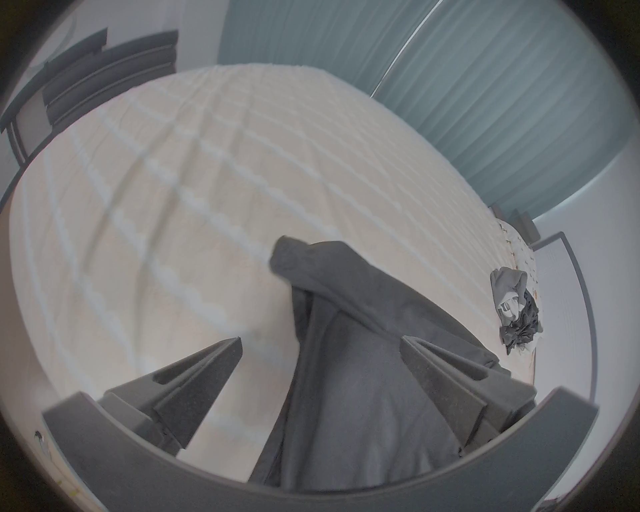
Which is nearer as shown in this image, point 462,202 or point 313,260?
point 313,260

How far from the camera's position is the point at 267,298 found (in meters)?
0.156

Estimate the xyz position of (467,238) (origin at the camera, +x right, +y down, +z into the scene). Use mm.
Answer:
(440, -53, 416)

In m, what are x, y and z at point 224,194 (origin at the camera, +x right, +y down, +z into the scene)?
(-0.110, -0.071, 0.177)

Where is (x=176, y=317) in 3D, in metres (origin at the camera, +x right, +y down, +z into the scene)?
(-0.123, 0.052, 0.118)

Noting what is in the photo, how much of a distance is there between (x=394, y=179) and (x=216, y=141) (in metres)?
0.348

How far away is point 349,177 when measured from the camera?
27.8 cm

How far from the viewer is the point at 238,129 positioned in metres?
0.226

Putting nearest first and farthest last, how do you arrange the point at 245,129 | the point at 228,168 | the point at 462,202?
the point at 228,168, the point at 245,129, the point at 462,202

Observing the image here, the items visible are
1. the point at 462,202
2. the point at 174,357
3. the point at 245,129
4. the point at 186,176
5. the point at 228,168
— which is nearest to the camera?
the point at 174,357

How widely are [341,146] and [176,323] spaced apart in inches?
15.20

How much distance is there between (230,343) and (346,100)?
2.540ft

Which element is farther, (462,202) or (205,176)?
(462,202)

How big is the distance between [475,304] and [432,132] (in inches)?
50.57

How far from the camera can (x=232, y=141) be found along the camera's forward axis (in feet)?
0.690

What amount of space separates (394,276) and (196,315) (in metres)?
0.234

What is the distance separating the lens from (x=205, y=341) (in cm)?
12.0

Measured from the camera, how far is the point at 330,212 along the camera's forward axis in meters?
0.225

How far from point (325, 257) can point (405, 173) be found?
0.376 metres

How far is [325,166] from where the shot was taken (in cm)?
26.6

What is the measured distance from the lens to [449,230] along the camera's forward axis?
1.221ft

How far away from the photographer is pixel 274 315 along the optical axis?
15.2 cm

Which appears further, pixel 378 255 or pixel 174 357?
pixel 378 255
